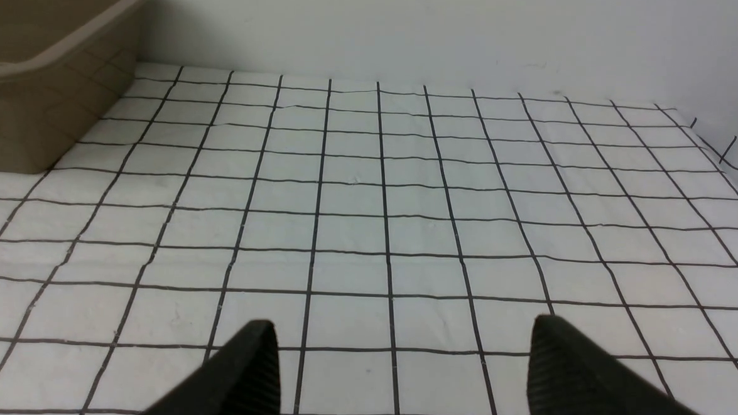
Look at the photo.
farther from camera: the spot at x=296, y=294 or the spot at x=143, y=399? The spot at x=296, y=294
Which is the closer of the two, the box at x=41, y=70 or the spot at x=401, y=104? The box at x=41, y=70
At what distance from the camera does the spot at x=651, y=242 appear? About 393 mm
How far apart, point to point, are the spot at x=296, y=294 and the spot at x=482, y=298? About 109 mm
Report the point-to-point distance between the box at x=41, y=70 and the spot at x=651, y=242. About 408 mm
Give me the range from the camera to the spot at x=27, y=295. About 316 mm
